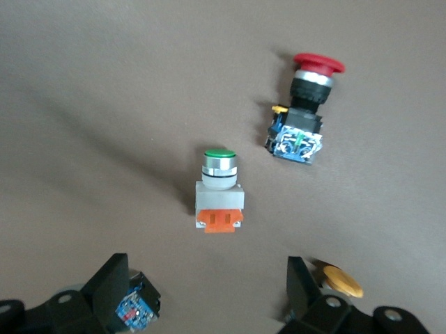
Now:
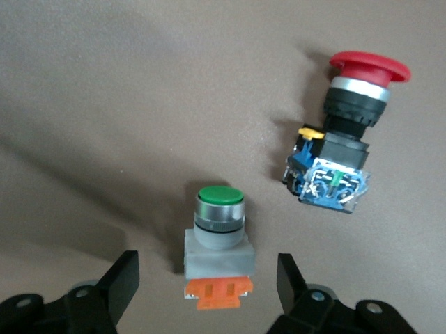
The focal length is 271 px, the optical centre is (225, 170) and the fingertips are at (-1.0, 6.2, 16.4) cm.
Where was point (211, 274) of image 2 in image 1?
[214, 206]
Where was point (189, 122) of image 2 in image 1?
[197, 105]
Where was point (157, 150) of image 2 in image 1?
[175, 124]
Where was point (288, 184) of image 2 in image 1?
[267, 146]
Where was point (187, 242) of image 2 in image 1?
[197, 188]
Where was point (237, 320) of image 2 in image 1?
[235, 252]
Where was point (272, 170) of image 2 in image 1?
[257, 138]
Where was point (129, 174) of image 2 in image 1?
[156, 141]
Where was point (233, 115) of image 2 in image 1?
[228, 99]
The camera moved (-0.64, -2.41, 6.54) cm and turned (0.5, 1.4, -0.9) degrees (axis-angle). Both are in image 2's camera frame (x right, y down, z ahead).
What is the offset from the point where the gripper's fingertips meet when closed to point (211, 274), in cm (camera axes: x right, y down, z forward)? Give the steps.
Same point in image 1: (214, 206)
Lens distortion: small
With the camera's turn undone = (214, 206) rotated by (-0.5, -1.4, 0.9) degrees = (207, 208)
Disparity in y = 208 - 274 = -66 px
Pixels from centre = 208 - 170 = 38 px
Depth = (focal length × move down - pixels from centre × move ahead) / disparity = (271 × (-2.41) - 38 × 6.54) / (-66) = (-653.11 - 248.52) / (-66) = -901.63 / (-66) = 13.7 cm
Right of the camera = (x - centre x) × depth / focal length = (211 - 225) × 13.7 / 271 = -0.7 cm
Down from the camera = (y - centre y) × depth / focal length = (274 - 170) × 13.7 / 271 = 5.3 cm
From the fingertips = (right, down, depth) - fingertips = (-0.7, 5.3, 13.7) - (-1.0, 6.2, 16.4) = (0.3, -0.9, -2.7) cm
Between the fingers? maybe
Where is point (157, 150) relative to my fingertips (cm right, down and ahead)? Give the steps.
Same point in image 1: (175, 124)
Lens distortion: small
With the camera's turn undone = (175, 124) rotated by (-0.5, -1.4, 0.9) degrees = (169, 125)
Disparity in y = 125 - 150 = -25 px
Pixels from centre = 125 - 170 = -45 px
Depth = (focal length × move down - pixels from centre × move ahead) / disparity = (271 × (-2.41) - (-45) × 6.54) / (-25) = (-653.11 - (-294.3)) / (-25) = -358.81 / (-25) = 14.4 cm
Right of the camera = (x - centre x) × depth / focal length = (157 - 225) × 14.4 / 271 = -3.6 cm
Down from the camera = (y - centre y) × depth / focal length = (150 - 170) × 14.4 / 271 = -1.1 cm
From the fingertips = (right, down, depth) - fingertips = (-3.6, -1.1, 14.4) - (-1.0, 6.2, 16.4) = (-2.6, -7.3, -2.0) cm
Between the fingers? no
